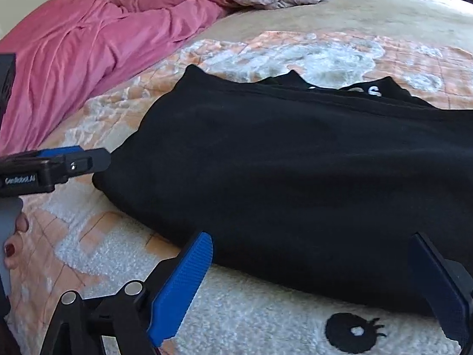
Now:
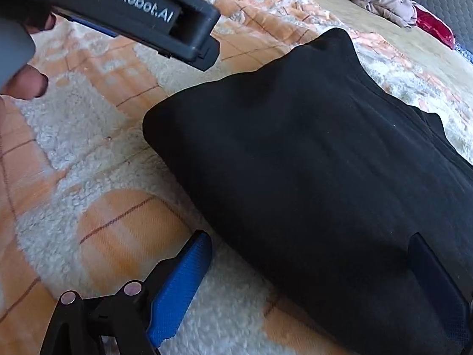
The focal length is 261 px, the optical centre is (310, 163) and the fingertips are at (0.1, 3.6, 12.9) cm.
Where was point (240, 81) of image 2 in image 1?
[138, 139]
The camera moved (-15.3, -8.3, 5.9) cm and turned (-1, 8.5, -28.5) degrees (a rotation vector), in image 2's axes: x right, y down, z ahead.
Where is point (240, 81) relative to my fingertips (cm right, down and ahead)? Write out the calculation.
In image 1: (138, 139)
Lens distortion: too large to triangulate
Estimated depth: about 14.7 cm
Right of the camera: about -4.2 cm
Down from the camera: about -4.9 cm
From the fingertips = (right, down, depth) - fingertips = (-4.2, -4.9, 14.7) - (0.1, 3.6, 12.9) = (-4.3, -8.5, 1.8) cm
Between the fingers? no
